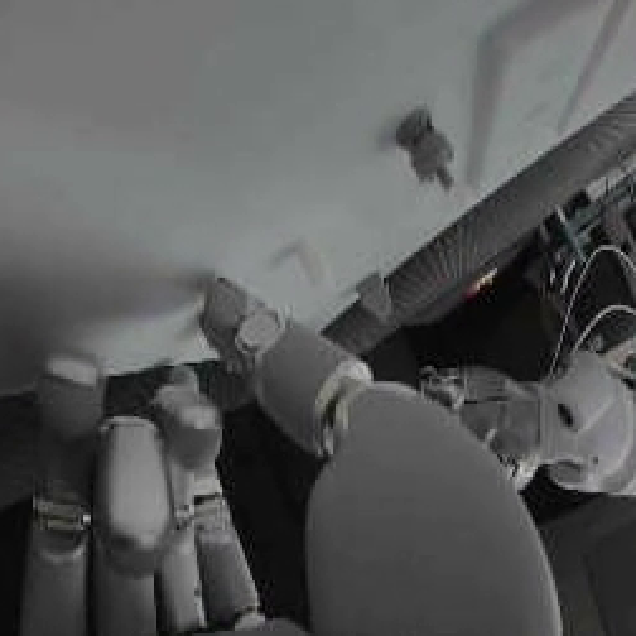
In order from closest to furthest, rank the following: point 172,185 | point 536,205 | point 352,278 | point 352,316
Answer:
1. point 172,185
2. point 352,278
3. point 352,316
4. point 536,205

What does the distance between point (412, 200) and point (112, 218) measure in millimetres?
141

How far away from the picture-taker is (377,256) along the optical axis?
0.21 meters

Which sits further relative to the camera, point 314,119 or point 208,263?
point 208,263

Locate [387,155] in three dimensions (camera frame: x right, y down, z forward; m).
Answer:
(0.025, -0.047, 0.120)

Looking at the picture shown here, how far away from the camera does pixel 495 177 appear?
21.2 centimetres

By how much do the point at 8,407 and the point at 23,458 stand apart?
53mm

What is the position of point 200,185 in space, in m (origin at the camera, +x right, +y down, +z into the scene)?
(-0.027, -0.027, 0.079)

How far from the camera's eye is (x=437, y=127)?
12.2 centimetres

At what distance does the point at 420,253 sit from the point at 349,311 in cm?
7.5

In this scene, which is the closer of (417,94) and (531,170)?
(417,94)

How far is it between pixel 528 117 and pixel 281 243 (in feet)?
0.40

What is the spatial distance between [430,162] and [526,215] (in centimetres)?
43.1

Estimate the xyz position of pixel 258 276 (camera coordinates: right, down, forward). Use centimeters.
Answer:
(-2.3, -1.4, 13.7)

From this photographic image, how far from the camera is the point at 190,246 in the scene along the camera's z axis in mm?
94

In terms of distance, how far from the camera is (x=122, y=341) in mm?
105

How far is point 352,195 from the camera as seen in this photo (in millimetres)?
130

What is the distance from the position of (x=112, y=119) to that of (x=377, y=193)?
108mm

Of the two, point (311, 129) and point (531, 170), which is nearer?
point (311, 129)

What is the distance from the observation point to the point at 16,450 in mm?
107

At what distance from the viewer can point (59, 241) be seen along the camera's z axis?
0.194ft

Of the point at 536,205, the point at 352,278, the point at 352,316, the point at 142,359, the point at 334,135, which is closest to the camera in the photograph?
the point at 334,135

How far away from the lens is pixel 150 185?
68 millimetres
